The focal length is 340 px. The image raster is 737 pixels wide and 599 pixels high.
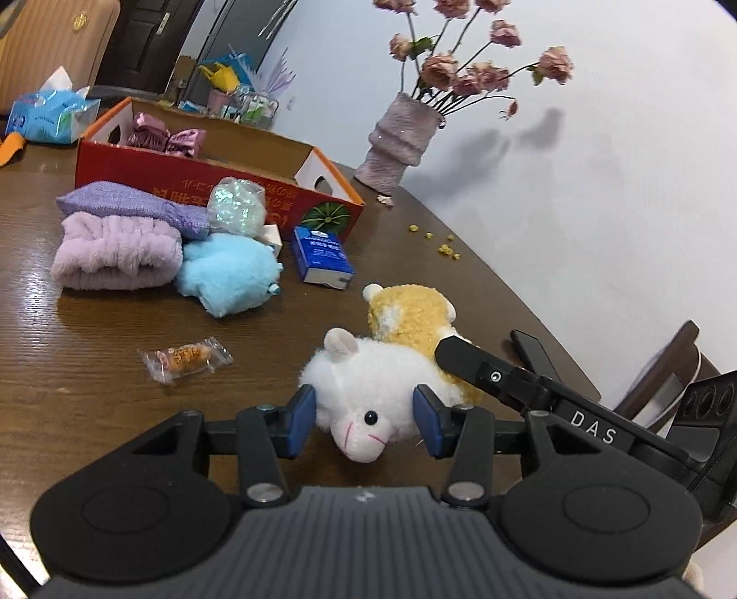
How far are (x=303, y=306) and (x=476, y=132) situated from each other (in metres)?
0.761

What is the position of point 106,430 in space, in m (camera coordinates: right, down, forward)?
(-0.141, 0.066, 0.137)

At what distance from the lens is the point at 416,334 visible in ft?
0.624

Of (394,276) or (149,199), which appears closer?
(149,199)

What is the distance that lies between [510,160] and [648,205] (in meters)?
0.356

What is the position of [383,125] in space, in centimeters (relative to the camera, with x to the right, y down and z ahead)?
(3.7, -41.2, 70.0)

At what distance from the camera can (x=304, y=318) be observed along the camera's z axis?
0.978ft

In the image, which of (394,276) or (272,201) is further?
(394,276)

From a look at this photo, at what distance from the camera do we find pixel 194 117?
15.97 inches

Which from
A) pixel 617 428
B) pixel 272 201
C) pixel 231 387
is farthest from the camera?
pixel 272 201

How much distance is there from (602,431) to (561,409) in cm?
2.1

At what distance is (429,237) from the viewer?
67.6 cm

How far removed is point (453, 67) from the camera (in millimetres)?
490

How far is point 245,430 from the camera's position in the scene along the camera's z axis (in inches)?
3.44

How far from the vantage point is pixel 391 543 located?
0.047 m

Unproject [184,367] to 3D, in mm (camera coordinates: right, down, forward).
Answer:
(-111, 36, 185)

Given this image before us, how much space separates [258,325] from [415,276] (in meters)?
0.282

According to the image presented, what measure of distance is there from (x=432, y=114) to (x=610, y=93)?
427 mm

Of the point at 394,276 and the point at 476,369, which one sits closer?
the point at 476,369

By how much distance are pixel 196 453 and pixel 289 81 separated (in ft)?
7.525

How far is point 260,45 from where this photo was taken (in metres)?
2.199

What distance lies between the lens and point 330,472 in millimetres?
196

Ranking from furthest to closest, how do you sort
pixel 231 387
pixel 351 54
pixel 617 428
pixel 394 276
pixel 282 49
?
1. pixel 282 49
2. pixel 351 54
3. pixel 394 276
4. pixel 231 387
5. pixel 617 428
